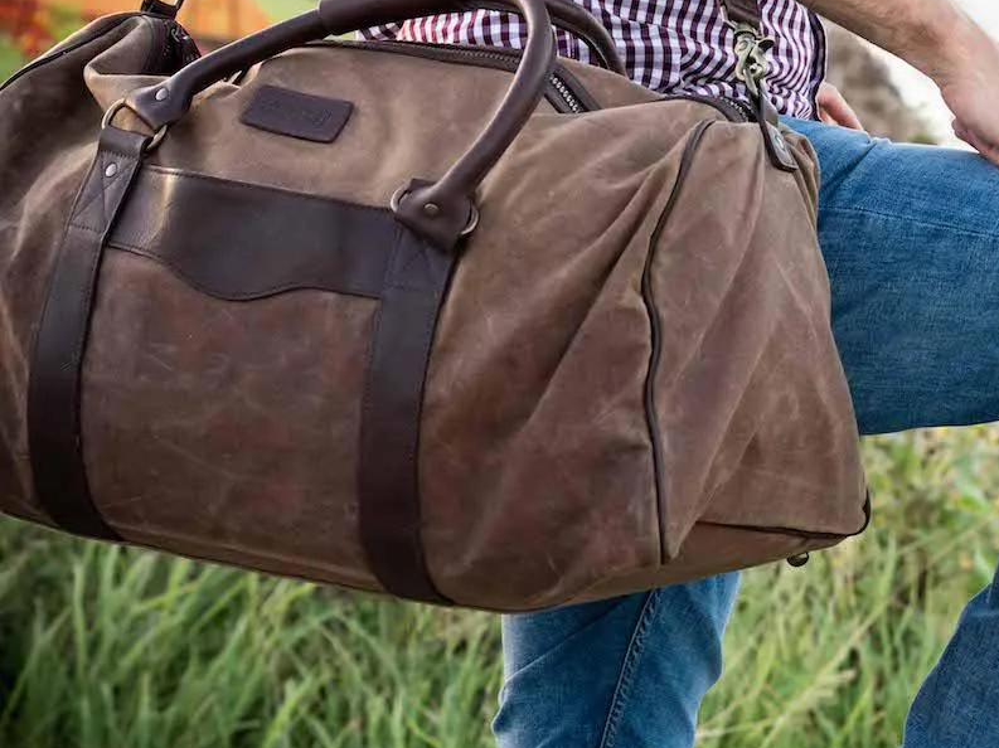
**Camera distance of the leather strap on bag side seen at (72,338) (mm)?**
1279 mm

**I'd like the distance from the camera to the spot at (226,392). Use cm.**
125.3 cm

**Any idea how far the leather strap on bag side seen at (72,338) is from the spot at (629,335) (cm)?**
33.2 cm

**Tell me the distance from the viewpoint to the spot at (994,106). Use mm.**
1387 mm

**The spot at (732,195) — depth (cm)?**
124.9 cm

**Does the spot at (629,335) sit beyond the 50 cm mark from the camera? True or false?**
True

